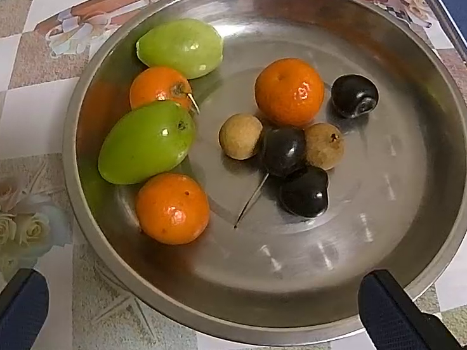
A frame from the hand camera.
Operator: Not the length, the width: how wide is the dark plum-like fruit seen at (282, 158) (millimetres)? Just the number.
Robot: 23
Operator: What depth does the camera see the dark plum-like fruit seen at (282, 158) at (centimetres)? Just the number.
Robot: 19.5
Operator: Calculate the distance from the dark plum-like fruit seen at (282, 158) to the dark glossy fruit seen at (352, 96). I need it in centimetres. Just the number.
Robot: 6.4
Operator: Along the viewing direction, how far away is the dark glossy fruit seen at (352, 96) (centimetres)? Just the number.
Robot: 21.5
